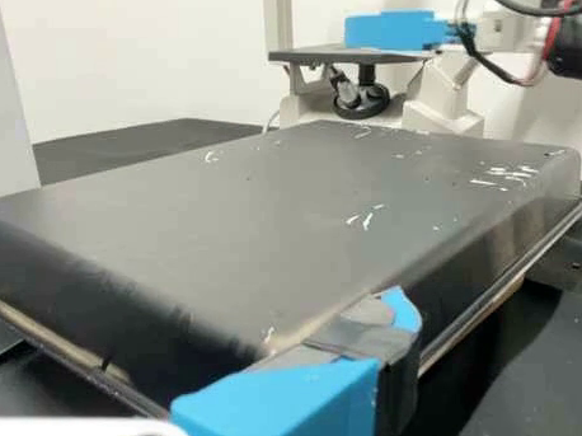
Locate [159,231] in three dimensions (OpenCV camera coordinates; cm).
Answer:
(-6.8, 0.7, 29.9)

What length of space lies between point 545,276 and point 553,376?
0.141 metres

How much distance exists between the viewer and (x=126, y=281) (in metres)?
0.248

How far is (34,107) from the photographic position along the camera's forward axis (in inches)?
44.07

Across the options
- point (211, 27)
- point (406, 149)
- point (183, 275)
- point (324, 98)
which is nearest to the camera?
point (183, 275)

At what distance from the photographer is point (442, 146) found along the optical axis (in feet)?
1.507

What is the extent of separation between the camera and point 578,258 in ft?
1.624

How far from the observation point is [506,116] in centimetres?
79.5

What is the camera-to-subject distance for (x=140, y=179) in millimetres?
390

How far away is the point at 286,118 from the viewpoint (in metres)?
0.740

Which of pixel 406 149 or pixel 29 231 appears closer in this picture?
pixel 29 231

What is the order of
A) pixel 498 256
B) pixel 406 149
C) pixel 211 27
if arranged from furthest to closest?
pixel 211 27
pixel 406 149
pixel 498 256

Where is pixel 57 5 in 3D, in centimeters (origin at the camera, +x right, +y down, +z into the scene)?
(-42.3, -38.5, 109.1)

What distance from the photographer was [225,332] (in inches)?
8.11

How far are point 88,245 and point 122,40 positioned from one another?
971 millimetres

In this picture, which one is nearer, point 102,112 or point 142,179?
point 142,179

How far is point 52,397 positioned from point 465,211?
0.919 ft

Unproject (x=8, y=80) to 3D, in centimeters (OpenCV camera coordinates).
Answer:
(-18.7, -9.0, 39.6)

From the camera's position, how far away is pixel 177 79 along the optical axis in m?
1.194

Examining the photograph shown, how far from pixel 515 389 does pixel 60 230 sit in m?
0.277

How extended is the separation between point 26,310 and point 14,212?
0.197 feet

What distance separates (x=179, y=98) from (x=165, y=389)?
3.421 ft

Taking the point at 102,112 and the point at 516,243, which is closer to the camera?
the point at 516,243
